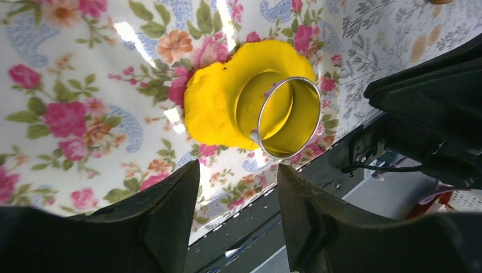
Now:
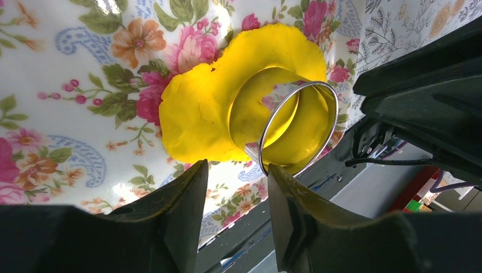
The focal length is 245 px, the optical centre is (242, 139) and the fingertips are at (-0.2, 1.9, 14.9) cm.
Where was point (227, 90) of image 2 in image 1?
[235, 85]
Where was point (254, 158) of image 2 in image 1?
[257, 142]
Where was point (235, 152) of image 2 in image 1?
[241, 138]
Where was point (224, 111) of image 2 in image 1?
[232, 101]
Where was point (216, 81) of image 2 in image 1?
[227, 78]
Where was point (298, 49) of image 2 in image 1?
[289, 59]
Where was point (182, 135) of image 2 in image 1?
[199, 118]
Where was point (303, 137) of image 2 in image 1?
[297, 130]
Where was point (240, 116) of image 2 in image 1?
[245, 107]
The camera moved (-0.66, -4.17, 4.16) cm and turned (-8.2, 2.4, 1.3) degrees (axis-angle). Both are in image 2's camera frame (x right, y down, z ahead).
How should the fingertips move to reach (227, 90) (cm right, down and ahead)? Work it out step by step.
In image 1: (235, 85)
Lens distortion: small
Corrected for the turn = (235, 85) rotated by (8.2, -2.4, -1.3) degrees = (222, 47)
Disparity in y = 47 − 90 = -43 px
Pixels from centre = 47 − 139 = -92 px
Depth = (focal length × move down − pixels from centre × move ahead) ÷ disparity = (245 × (-4.17) − (-92) × 4.16) ÷ (-43) = (-1021.65 − (-382.72)) ÷ (-43) = -638.93 ÷ (-43) = 14.9 cm
Right of the camera = (x − centre x) × depth ÷ focal length = (227 − 242) × 14.9 ÷ 245 = -0.9 cm
Down from the camera = (y − centre y) × depth ÷ focal length = (90 − 139) × 14.9 ÷ 245 = -3.0 cm
Offset = (right, down, depth) − fingertips = (-0.9, -3.0, 14.9) − (-0.2, 1.9, 14.9) = (-0.7, -4.9, 0.0) cm
Would closing now pinch that exact spot? no
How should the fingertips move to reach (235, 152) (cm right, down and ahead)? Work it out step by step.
In image 1: (241, 138)
Lens distortion: small
Corrected for the turn = (241, 138) rotated by (8.2, -2.4, -1.3) degrees = (230, 103)
Disparity in y = 103 − 152 = -49 px
Pixels from centre = 103 − 139 = -36 px
Depth = (focal length × move down − pixels from centre × move ahead) ÷ disparity = (245 × (-4.17) − (-36) × 4.16) ÷ (-49) = (-1021.65 − (-149.76)) ÷ (-49) = -871.89 ÷ (-49) = 17.8 cm
Right of the camera = (x − centre x) × depth ÷ focal length = (235 − 242) × 17.8 ÷ 245 = -0.5 cm
Down from the camera = (y − centre y) × depth ÷ focal length = (152 − 139) × 17.8 ÷ 245 = 0.9 cm
Offset = (right, down, depth) − fingertips = (-0.5, 0.9, 17.8) − (-0.2, 1.9, 14.9) = (-0.3, -1.0, 2.9) cm
Would closing now pinch that exact spot? no
